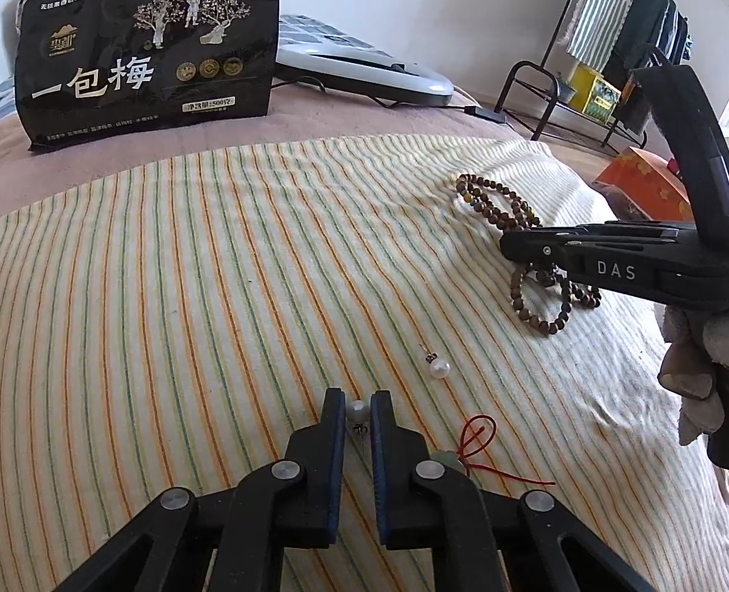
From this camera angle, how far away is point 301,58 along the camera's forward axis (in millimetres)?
334

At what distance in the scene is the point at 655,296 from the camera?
0.11 m

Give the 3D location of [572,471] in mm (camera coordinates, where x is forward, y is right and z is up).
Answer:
(129, 96, -79)

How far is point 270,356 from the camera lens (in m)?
0.13

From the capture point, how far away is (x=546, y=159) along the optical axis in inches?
14.73

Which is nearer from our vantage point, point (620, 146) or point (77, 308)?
point (77, 308)

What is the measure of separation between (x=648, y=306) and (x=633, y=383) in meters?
0.11

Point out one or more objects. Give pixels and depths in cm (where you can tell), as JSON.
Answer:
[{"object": "striped cloth", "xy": [150, 321], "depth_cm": 12.9}, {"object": "pearl earring", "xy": [356, 410], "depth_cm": 12.2}, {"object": "red cord", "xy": [475, 445]}, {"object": "black snack bag", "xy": [144, 54], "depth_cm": 19.6}]

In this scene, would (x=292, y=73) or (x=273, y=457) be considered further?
(x=292, y=73)

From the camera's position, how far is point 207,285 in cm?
14.8

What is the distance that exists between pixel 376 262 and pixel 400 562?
13.7cm

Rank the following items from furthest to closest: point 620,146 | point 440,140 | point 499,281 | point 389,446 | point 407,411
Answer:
point 620,146, point 440,140, point 499,281, point 407,411, point 389,446

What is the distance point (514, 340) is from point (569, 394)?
0.137 feet

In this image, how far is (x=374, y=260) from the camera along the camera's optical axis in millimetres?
181

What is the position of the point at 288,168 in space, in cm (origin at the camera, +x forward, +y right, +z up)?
(22.1, -4.9, 8.4)

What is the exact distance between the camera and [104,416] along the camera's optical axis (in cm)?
9.8

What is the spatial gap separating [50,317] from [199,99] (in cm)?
21.6

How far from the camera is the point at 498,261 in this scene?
20.9 cm
